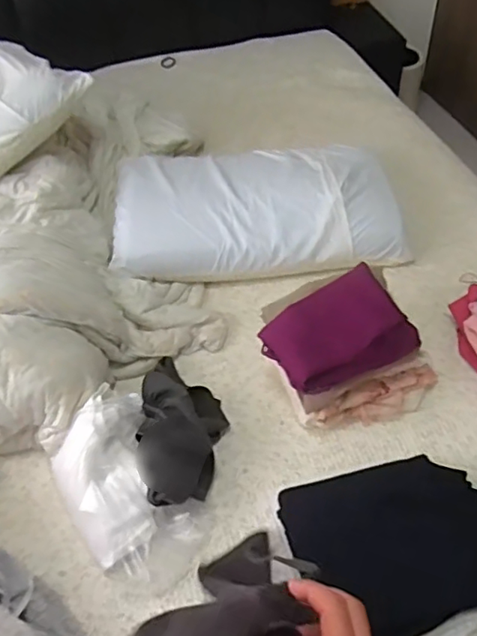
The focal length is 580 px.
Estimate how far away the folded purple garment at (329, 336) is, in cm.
102.6
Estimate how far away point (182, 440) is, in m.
0.962
